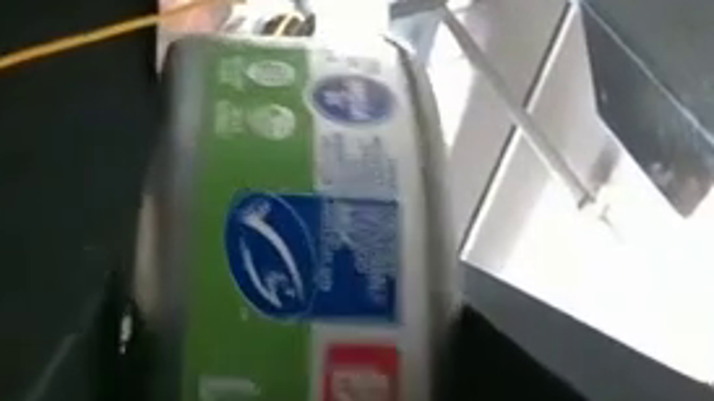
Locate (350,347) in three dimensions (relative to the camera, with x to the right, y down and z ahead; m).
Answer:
(-0.001, 0.014, 0.084)

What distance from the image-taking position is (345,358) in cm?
8.3

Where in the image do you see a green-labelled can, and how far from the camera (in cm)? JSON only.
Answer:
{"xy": [293, 318], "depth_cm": 8.3}

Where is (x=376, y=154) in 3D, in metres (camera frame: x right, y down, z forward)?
(0.002, -0.005, 0.090)

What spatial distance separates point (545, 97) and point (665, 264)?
0.559 metres

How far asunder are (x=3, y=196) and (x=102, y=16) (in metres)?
0.426

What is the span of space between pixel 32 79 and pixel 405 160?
1666 millimetres

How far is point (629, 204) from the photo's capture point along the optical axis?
89.22 inches

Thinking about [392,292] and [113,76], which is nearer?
[392,292]

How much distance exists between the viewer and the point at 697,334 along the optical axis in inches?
86.05

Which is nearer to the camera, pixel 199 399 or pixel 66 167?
pixel 199 399

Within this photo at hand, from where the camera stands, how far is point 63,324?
0.253ft

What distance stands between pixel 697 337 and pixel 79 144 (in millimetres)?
1493

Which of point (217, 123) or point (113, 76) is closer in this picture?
point (217, 123)

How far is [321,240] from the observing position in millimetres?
85

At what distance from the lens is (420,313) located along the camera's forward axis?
3.38 inches

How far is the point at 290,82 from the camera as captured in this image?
0.093m

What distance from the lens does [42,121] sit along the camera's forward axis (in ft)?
5.388
